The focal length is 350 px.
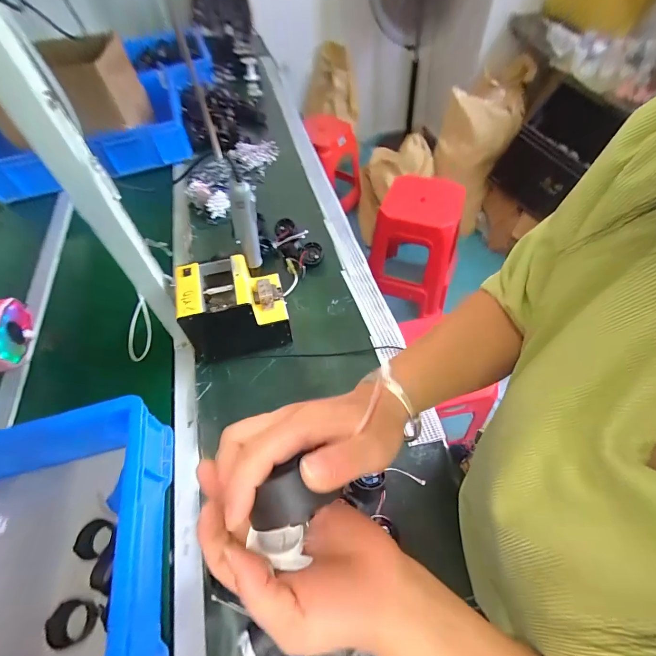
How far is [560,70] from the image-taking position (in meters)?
1.61

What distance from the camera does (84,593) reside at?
17.90 inches

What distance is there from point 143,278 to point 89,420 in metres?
0.24

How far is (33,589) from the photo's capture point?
50.9 cm

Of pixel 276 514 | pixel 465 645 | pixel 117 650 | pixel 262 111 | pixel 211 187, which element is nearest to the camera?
pixel 276 514

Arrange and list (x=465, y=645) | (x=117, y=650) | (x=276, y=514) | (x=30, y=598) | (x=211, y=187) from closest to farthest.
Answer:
(x=276, y=514), (x=465, y=645), (x=117, y=650), (x=30, y=598), (x=211, y=187)

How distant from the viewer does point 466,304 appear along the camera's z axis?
0.33 metres

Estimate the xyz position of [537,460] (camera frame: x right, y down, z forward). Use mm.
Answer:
(127, 81, 206)

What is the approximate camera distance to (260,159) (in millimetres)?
1133

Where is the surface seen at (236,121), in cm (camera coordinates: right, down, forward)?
(-31.7, -70.8, 123.2)

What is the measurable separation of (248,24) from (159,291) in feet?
5.61

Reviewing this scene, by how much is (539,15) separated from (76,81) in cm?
197.9

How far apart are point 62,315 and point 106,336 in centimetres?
10.9

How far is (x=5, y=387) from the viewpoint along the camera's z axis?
672 mm

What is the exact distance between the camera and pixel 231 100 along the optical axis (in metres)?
1.29

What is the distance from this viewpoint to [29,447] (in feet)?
1.72

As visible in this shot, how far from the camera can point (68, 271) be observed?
0.81m

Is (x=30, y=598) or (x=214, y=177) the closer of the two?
(x=30, y=598)

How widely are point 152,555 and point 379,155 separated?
1.97 metres

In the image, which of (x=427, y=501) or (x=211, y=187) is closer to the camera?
(x=427, y=501)

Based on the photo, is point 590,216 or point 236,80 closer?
point 590,216

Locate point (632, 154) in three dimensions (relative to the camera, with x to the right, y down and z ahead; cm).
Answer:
(17.2, -9.7, 20.0)

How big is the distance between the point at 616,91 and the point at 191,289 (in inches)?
71.90
